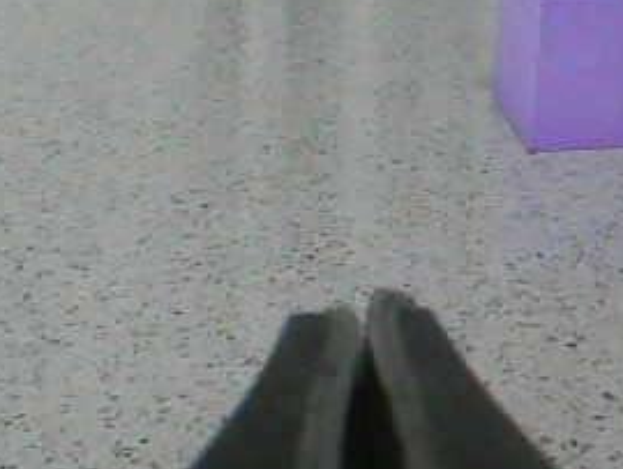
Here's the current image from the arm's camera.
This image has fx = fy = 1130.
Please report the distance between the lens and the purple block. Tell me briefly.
Its depth is about 38.8 cm.

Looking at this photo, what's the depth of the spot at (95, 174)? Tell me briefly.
Maybe 39.3 cm.

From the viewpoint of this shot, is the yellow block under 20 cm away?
I can't answer that: there isn't a yellow block in the photo.

